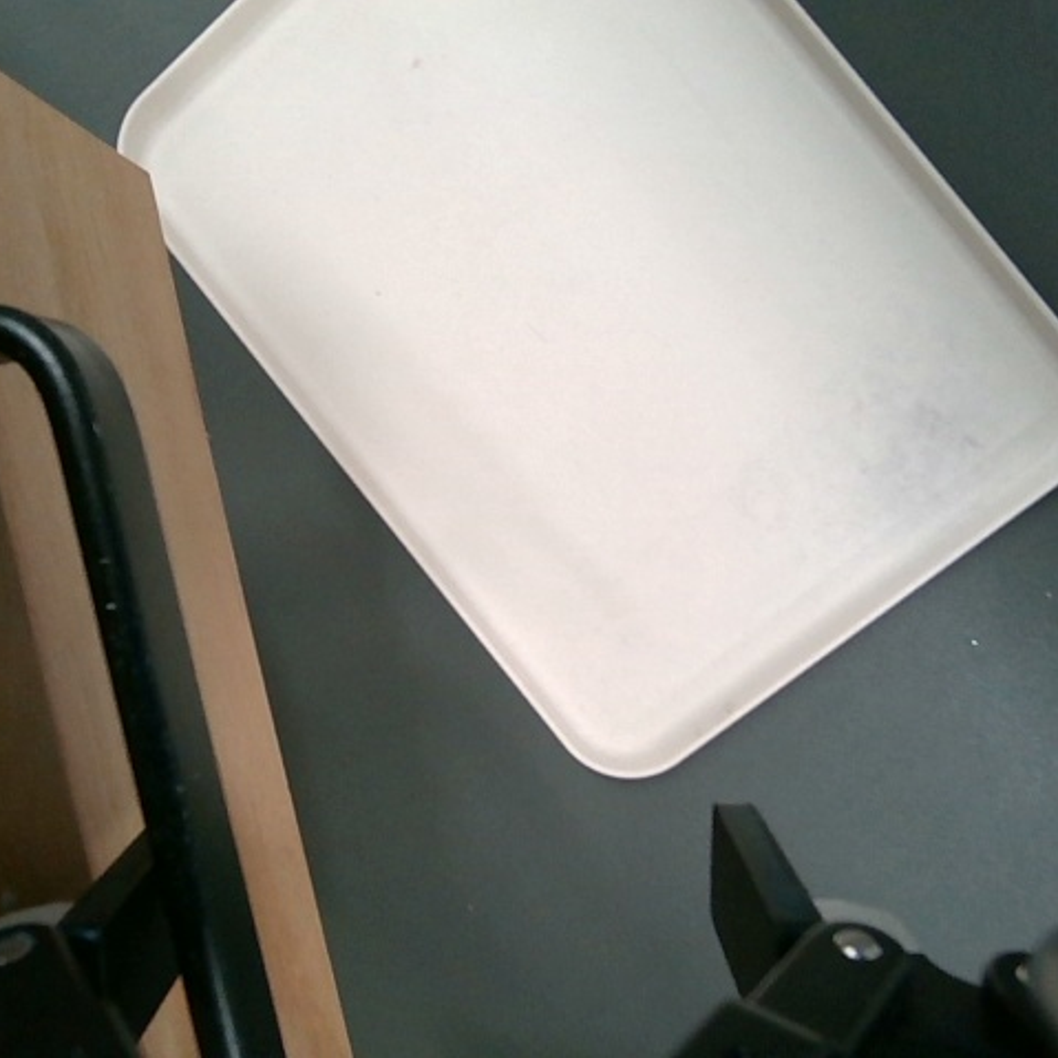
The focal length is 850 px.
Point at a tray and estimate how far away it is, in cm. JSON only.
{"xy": [683, 374], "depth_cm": 37.0}
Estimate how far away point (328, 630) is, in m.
0.404
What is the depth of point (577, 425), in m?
0.378
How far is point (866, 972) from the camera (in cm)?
9.0
